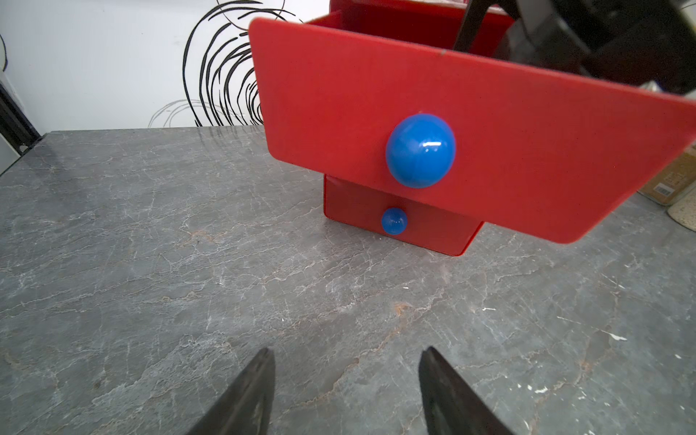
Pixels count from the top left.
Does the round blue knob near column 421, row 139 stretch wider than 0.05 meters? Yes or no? No.
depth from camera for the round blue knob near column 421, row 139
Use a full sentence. The camera is separated from the round blue knob near column 421, row 139 by 10.0 centimeters.
